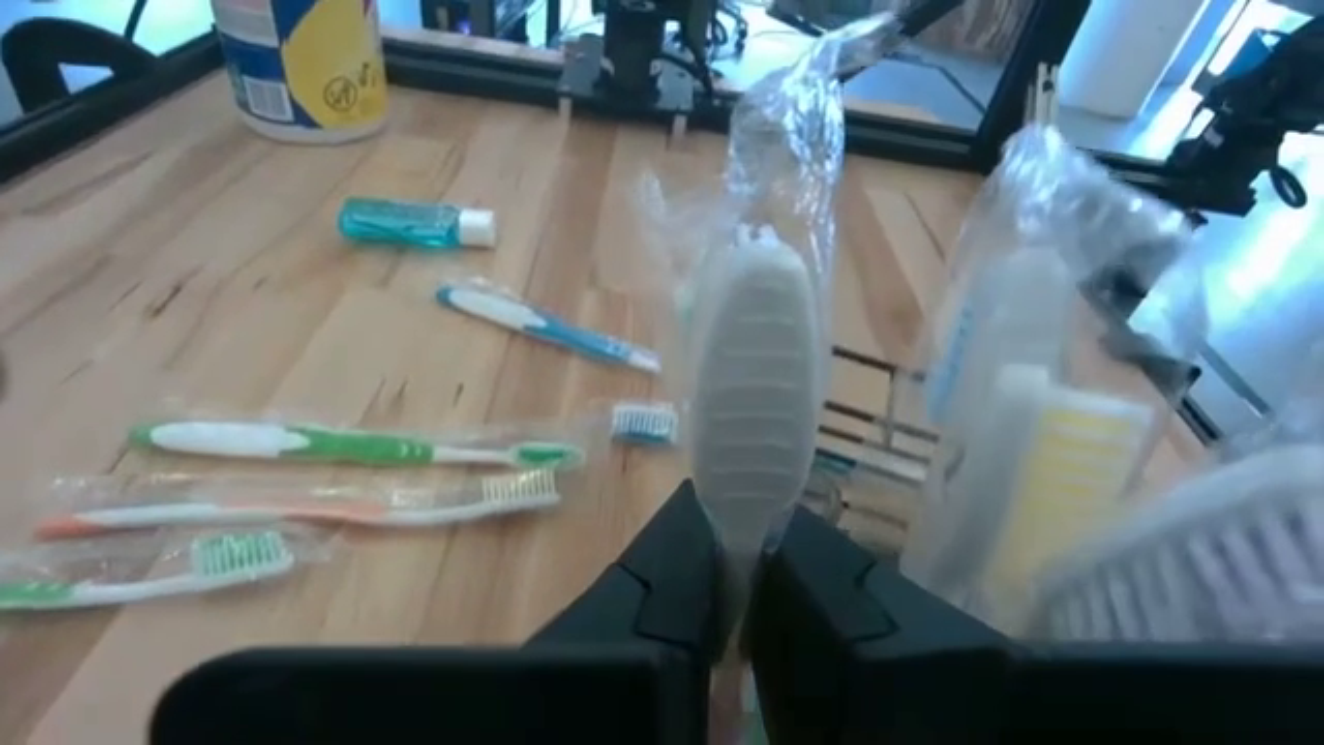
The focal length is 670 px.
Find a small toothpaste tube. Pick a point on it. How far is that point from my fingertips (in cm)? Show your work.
Where the fingertips would meet: pixel (728, 495), depth ≈ 11.0 cm
Small toothpaste tube: pixel (435, 226), depth ≈ 40.7 cm
Ahead = object depth - fingertip depth = 40.7 - 11.0 = 29.7 cm
Right of the fingertips ≈ -15.1 cm
Down from the fingertips ≈ -11.2 cm
Straight-line distance = sqrt(ahead^2 + right^2 + down^2) = sqrt(29.7^2 + (-15.1)^2 + (-11.2)^2) = 35.2 cm
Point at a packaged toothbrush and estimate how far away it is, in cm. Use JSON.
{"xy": [112, 570], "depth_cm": 22.9}
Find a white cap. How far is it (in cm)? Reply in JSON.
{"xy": [476, 218], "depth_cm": 41.5}
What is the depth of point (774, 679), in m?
0.08
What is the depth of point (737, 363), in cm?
7.1
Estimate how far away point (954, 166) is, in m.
0.66
